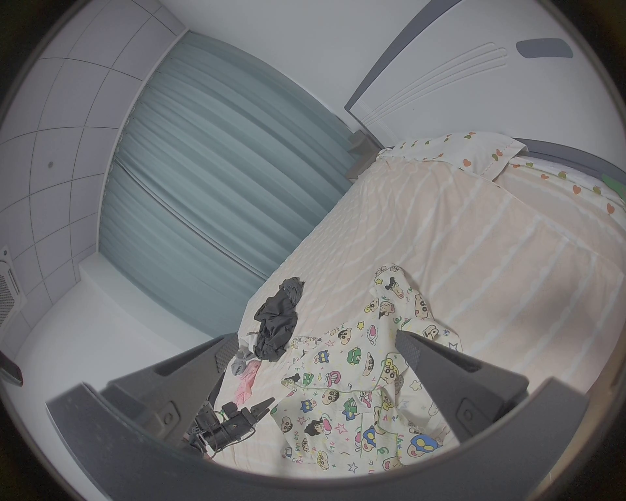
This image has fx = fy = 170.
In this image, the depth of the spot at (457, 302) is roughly 0.254 m.
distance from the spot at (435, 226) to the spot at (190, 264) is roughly 2.244 m
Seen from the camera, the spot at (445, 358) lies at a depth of 0.050 m.
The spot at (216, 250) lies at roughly 1.691 m from the camera.
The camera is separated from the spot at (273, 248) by 1.750 m.
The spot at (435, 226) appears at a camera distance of 0.353 m.
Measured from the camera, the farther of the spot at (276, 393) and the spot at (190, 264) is the spot at (190, 264).
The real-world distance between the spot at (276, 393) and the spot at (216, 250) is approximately 1.593 m.
